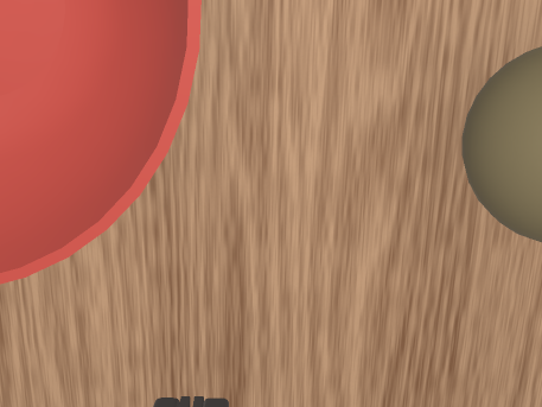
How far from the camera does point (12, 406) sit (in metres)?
0.229

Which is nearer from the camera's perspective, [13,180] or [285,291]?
[13,180]

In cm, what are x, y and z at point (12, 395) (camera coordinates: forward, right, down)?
(22.8, -9.7, 7.2)

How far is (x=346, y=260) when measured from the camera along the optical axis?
212 mm

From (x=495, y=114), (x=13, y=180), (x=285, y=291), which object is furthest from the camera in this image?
(x=285, y=291)

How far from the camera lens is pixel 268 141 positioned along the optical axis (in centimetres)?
19.8

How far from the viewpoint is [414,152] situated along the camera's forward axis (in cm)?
20.0

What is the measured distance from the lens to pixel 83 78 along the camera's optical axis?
183 mm

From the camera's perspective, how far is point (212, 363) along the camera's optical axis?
225 mm

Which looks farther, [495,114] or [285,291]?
[285,291]

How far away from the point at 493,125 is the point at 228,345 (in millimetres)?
121

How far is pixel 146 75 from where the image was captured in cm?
16.6

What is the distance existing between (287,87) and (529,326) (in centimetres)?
12.3

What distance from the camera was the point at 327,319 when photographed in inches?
8.65

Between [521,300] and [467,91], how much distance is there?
0.079 m

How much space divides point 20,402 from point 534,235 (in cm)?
18.9

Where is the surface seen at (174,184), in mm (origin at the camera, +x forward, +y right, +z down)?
(202, -32, -6)

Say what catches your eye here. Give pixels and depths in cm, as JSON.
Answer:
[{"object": "bowl", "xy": [25, 83], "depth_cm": 18.6}]
